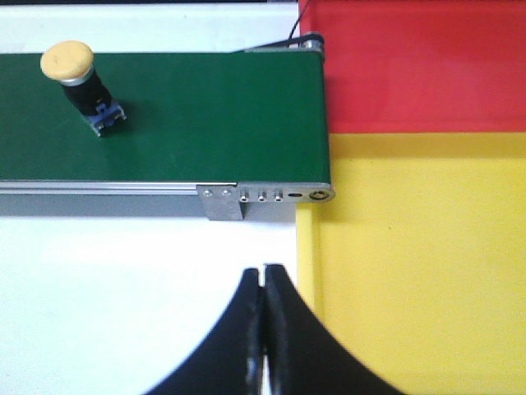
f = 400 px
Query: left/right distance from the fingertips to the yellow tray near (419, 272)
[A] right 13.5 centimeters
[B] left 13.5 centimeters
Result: [A] right 13.5 centimeters
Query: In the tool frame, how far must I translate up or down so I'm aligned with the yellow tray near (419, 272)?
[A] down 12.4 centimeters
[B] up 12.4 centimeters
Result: [A] down 12.4 centimeters
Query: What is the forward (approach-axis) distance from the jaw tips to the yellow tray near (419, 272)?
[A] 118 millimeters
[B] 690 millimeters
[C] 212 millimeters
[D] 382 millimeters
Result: [C] 212 millimeters
